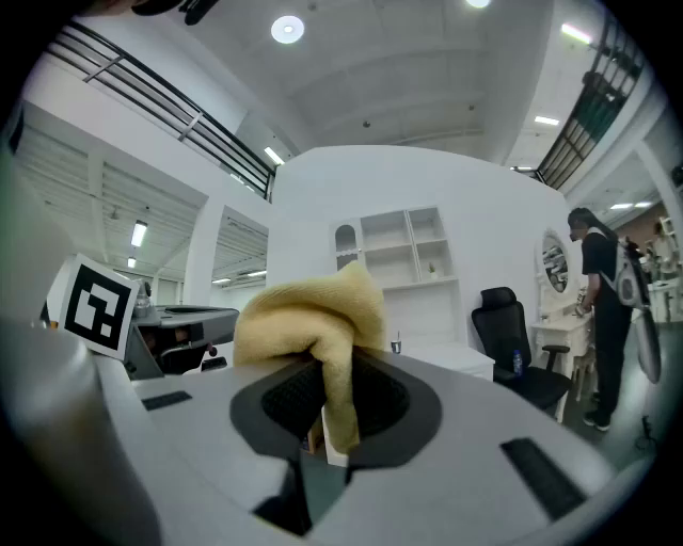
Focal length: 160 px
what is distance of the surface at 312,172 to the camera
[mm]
About 2117 mm.
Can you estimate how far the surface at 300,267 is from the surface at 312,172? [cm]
I get 142.1 cm.
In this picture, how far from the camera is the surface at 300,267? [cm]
Approximately 182.9 cm.
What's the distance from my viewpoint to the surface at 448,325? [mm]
About 1199 mm.
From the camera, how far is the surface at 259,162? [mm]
2411 mm from the camera.
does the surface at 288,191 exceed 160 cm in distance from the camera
yes
